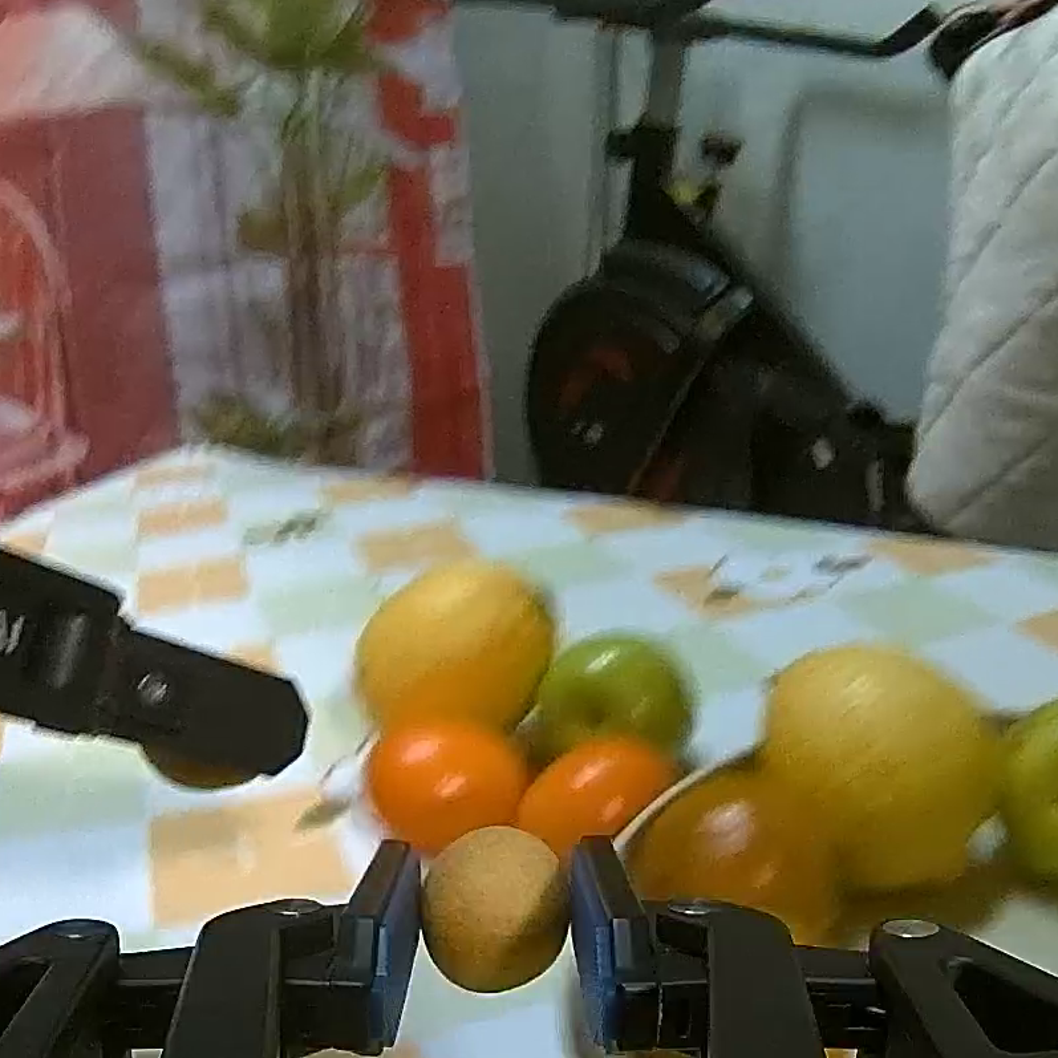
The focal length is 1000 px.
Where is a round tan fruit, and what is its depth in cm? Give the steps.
Position in the image: (495, 909)
Endpoints: (491, 828), (500, 992)
Apparent span = √((500 - 491)² + (992 - 828)²) = 164 px
Actual span ≈ 2.3 cm
Distance = focal length × actual span / apparent span = 1000 × 2.3 / 164 = 14.0 cm
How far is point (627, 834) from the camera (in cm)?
23.0
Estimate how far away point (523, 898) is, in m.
0.129
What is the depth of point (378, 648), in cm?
29.3
